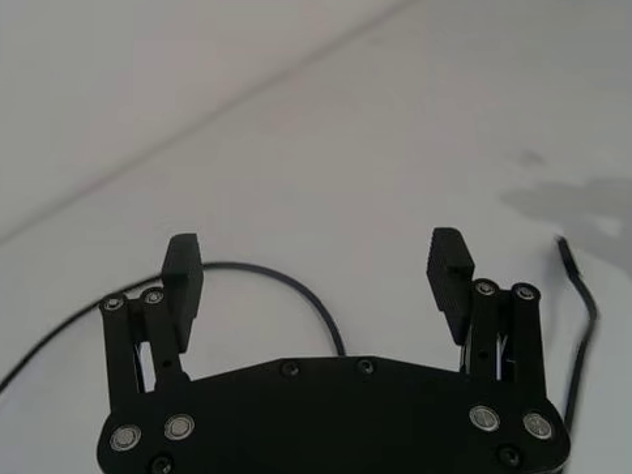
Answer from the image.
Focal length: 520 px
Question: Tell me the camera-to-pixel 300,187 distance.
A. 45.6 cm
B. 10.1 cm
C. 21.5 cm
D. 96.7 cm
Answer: A

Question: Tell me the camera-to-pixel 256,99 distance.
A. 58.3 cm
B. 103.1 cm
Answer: A

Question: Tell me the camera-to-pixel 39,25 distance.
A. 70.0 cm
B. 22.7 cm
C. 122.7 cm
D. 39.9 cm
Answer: D

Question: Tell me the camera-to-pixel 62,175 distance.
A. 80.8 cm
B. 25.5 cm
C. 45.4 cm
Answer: C

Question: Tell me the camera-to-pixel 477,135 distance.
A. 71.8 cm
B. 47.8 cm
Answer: B

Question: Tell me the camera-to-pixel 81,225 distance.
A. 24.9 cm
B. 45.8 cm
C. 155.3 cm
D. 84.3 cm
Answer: B

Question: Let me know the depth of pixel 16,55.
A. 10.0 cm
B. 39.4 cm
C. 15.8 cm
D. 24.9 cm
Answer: B

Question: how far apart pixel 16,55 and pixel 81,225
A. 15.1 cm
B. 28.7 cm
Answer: A

